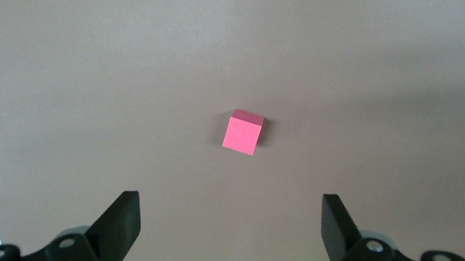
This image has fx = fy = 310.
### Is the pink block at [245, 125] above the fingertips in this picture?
Yes.

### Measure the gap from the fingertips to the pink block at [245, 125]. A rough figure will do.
Around 40 cm, I'd say.

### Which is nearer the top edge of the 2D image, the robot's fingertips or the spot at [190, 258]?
The robot's fingertips are closer to the top edge than the spot at [190, 258].

